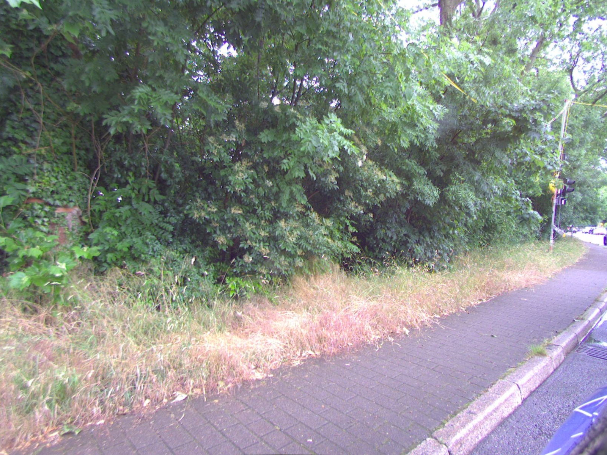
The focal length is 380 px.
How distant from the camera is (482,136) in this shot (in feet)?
24.9

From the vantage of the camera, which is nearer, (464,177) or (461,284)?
(461,284)

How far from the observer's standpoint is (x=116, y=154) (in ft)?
13.2

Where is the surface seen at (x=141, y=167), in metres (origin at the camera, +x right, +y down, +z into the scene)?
(-1.87, -0.67, 4.24)

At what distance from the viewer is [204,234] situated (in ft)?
16.7

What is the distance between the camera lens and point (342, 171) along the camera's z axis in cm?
601

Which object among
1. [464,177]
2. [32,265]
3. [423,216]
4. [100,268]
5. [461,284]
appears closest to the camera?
[32,265]

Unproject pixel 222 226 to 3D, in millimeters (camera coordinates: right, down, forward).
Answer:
(-1036, -10, 4793)

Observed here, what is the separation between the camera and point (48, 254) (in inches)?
139

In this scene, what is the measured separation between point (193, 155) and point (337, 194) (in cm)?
261

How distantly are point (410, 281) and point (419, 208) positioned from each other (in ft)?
11.1

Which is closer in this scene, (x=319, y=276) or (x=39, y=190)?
(x=39, y=190)

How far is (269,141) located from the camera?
4.50 m

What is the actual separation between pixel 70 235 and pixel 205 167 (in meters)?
1.76

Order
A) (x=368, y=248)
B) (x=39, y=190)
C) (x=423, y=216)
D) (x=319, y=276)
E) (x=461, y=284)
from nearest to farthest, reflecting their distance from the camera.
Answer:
(x=39, y=190), (x=319, y=276), (x=461, y=284), (x=368, y=248), (x=423, y=216)

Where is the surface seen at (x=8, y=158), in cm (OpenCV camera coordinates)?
(-277, -63, 339)

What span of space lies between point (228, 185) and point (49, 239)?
1.85m

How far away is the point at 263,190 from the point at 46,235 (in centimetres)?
239

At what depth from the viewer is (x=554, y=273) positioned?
10675 millimetres

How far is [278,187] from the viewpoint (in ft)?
17.5

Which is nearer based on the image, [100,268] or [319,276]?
[100,268]

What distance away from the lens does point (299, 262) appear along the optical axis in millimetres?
6018

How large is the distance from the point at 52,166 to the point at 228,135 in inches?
73.8
